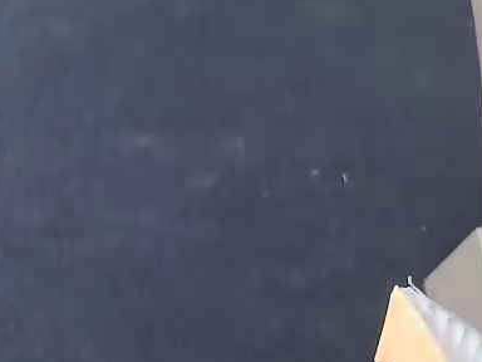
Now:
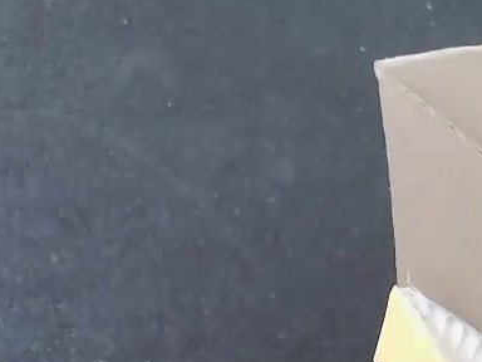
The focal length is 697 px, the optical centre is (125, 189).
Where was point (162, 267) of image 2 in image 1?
[353, 122]
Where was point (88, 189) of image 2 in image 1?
[310, 73]
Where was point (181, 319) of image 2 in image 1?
[363, 152]
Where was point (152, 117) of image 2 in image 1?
[347, 40]
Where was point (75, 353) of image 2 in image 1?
[300, 162]
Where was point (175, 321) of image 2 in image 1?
[360, 153]
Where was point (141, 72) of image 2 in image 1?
[340, 15]
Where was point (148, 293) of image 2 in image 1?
[345, 135]
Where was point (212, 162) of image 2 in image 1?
[382, 70]
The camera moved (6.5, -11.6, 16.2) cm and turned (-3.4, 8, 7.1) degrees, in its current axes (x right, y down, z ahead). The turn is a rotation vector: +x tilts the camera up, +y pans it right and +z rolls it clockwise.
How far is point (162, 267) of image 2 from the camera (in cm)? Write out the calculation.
In image 1: (353, 122)
Lens distortion: too large to triangulate
Depth by eye ≈ 28.2 cm
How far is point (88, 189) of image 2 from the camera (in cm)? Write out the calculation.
In image 1: (310, 73)
Lens distortion: too large to triangulate
Depth by eye ≈ 29.3 cm
